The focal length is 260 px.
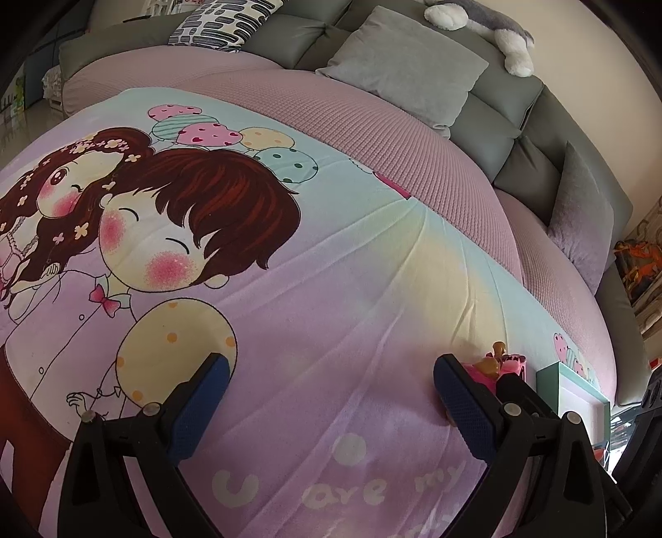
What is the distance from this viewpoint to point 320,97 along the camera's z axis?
0.375 metres

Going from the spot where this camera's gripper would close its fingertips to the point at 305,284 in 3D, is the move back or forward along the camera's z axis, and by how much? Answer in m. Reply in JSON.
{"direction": "forward", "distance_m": 0.019}

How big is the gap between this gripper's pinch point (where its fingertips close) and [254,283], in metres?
0.056

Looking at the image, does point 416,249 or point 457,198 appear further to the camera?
point 457,198

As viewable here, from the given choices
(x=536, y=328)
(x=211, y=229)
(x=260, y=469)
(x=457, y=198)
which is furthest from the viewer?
(x=457, y=198)

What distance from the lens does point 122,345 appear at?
0.308 ft

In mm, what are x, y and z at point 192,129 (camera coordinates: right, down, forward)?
(-135, -153, 189)

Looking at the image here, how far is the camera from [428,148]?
409 mm

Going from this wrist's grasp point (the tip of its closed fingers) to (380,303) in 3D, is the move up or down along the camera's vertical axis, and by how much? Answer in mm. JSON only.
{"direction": "up", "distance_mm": 23}

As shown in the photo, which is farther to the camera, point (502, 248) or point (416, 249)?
point (502, 248)

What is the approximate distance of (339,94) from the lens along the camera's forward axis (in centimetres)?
41.9

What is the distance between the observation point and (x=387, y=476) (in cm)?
10.8

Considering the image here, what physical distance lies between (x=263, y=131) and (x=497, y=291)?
0.306m

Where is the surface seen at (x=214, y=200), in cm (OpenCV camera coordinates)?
(-7.9, -5.8, 15.5)

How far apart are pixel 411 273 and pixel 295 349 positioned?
0.111 meters

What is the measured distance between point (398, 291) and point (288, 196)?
0.108m

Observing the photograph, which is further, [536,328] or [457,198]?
[457,198]

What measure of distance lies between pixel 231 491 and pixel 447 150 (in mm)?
639

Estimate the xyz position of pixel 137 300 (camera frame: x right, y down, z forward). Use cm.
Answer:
(-10.3, 0.8, 10.8)

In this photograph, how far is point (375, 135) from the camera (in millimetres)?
345

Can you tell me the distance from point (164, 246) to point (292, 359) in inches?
3.92

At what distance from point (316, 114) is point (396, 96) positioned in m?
0.348

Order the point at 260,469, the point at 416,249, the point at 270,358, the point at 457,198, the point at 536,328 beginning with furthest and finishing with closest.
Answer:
the point at 457,198 > the point at 536,328 > the point at 416,249 > the point at 270,358 > the point at 260,469

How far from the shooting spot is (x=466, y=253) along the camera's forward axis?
0.245 meters

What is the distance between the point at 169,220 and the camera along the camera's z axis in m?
0.134

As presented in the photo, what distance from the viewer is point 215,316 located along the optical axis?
121mm

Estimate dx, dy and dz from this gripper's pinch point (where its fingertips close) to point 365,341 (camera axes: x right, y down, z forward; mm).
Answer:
(21, -2, 14)
